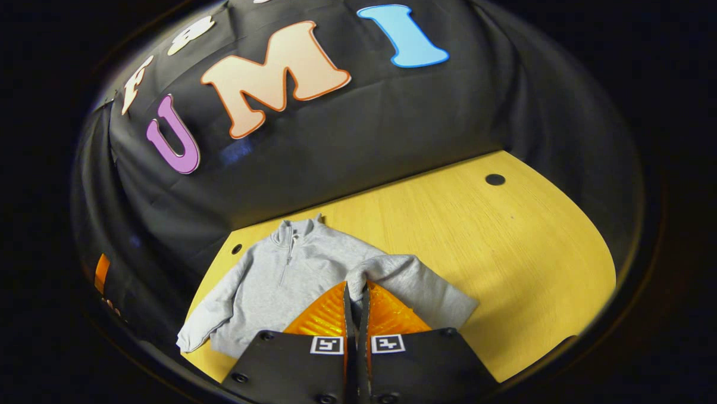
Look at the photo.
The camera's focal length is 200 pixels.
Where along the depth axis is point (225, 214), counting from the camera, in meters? 0.622m
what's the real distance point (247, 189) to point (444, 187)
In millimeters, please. 611mm
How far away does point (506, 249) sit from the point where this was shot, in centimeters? 24.9cm
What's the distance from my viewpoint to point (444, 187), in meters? 0.458m
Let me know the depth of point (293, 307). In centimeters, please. 30.7cm
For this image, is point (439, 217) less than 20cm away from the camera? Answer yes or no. no
